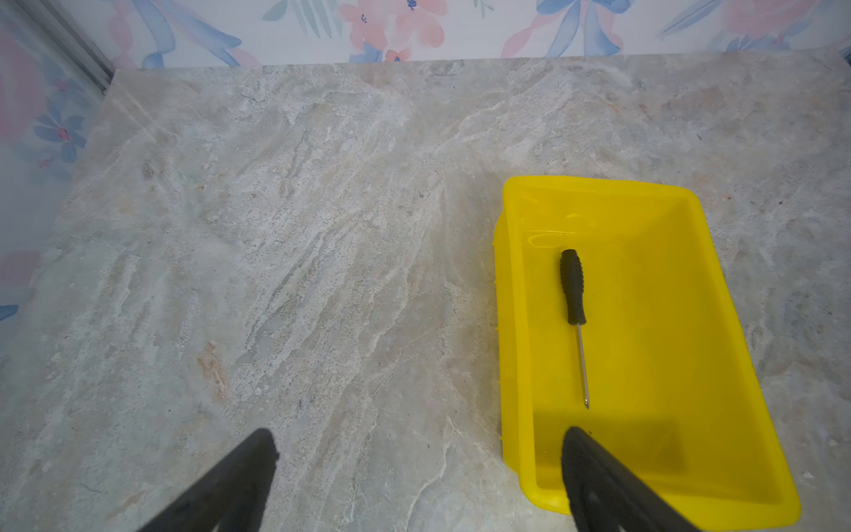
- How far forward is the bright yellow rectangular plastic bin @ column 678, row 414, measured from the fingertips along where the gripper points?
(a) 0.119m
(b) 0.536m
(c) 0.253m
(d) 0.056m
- (a) 0.119m
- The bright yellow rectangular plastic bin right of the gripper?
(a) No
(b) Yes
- (b) Yes
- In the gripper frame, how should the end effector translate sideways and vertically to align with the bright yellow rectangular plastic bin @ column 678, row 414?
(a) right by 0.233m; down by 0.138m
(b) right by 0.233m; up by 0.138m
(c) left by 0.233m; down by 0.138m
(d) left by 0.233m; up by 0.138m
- (a) right by 0.233m; down by 0.138m
